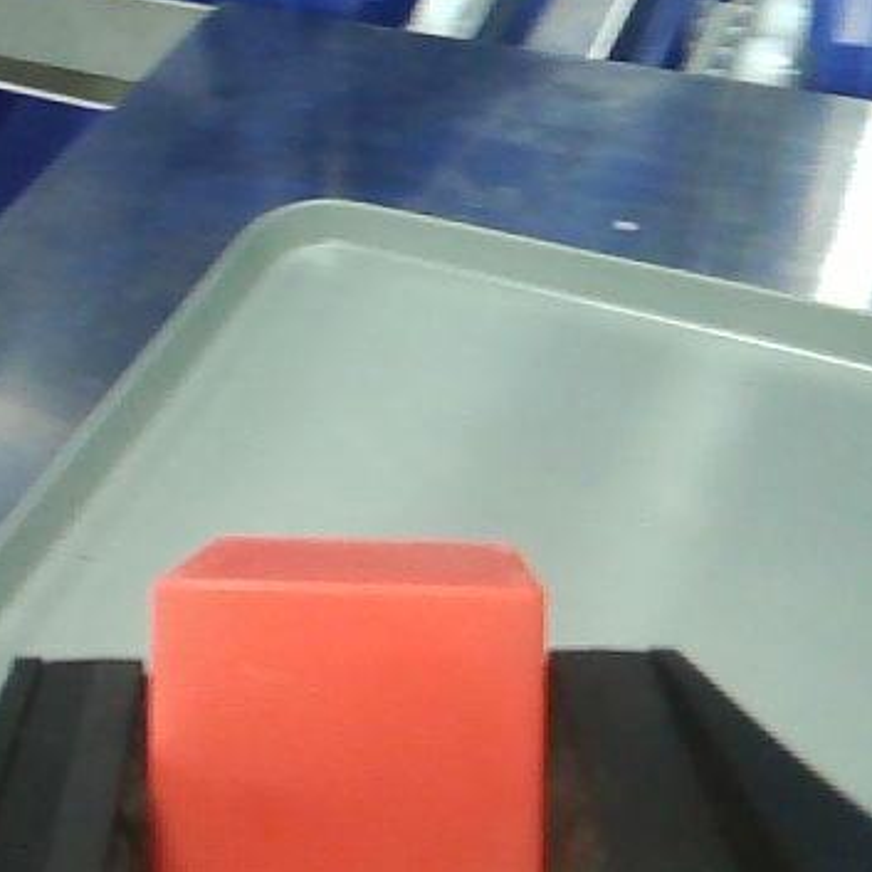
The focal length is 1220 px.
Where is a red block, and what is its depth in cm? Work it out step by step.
Location: (347, 754)
Edge pixels: (148, 755), (543, 762)
Apparent span = √((543 - 148)² + (762 - 755)²) = 395 px
Physical span ≈ 3.3 cm
Distance = focal length × physical span / apparent span = 1220 × 3.3 / 395 = 10.2 cm
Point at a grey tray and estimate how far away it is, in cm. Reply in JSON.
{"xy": [742, 497], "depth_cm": 37.2}
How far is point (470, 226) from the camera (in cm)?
47.1
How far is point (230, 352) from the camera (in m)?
0.453
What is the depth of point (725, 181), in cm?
47.0
